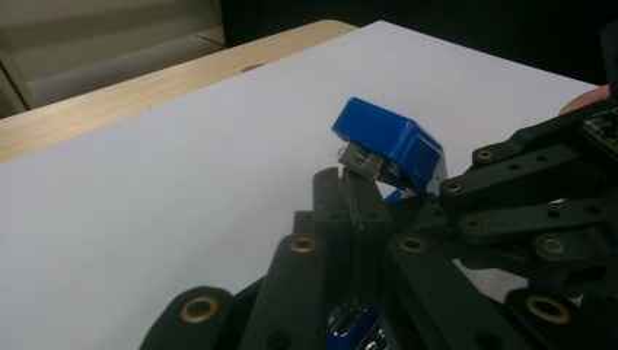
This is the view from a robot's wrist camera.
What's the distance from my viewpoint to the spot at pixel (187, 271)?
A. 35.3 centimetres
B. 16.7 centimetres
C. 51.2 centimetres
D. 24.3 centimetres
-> B
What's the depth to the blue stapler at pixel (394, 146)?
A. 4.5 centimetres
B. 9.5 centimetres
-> B
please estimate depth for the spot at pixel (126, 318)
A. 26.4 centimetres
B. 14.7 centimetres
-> B
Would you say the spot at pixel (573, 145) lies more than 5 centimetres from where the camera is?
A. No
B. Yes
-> B
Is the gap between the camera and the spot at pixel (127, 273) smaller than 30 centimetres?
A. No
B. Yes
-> B
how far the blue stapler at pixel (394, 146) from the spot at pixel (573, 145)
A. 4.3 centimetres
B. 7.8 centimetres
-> B
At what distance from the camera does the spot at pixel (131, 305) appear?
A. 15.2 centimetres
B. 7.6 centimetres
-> A
